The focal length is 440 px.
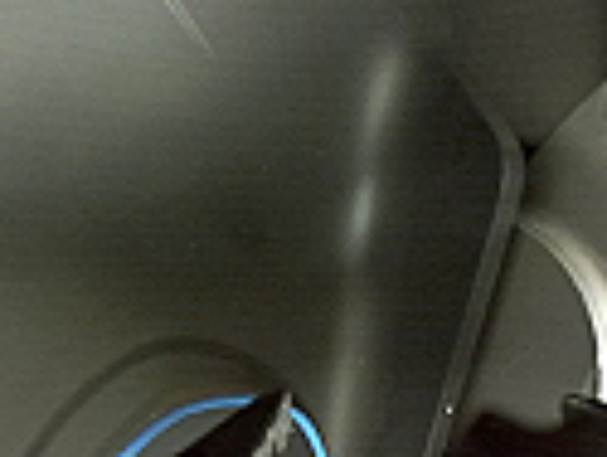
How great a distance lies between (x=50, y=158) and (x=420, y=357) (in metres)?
0.141

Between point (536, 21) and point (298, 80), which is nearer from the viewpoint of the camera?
point (298, 80)

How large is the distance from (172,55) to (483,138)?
0.103 m

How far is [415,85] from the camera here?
16.0 centimetres

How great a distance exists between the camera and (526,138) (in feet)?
0.810

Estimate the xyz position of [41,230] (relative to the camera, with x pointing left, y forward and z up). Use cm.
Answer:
(7.3, 12.8, -0.1)

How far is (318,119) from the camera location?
15.7 centimetres

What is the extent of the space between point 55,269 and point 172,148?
0.049 m

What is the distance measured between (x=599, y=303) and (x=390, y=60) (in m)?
0.110

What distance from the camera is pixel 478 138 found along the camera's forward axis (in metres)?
0.146

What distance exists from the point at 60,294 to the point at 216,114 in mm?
71

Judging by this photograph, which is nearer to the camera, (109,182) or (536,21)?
(109,182)

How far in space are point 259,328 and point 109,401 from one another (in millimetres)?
53

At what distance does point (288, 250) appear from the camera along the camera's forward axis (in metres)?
0.161

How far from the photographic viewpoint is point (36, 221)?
0.417 feet

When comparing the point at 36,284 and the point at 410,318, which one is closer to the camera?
the point at 36,284

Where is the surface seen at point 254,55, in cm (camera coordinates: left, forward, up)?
(1.5, 14.5, 5.6)

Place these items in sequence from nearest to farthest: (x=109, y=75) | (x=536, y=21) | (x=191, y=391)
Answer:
(x=109, y=75), (x=191, y=391), (x=536, y=21)

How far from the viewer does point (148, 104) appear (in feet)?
0.440

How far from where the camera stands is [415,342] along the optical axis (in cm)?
16.8

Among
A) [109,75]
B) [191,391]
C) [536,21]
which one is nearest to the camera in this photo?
[109,75]

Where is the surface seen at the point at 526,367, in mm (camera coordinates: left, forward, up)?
(-79, 146, -49)

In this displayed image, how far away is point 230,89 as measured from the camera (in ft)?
0.470
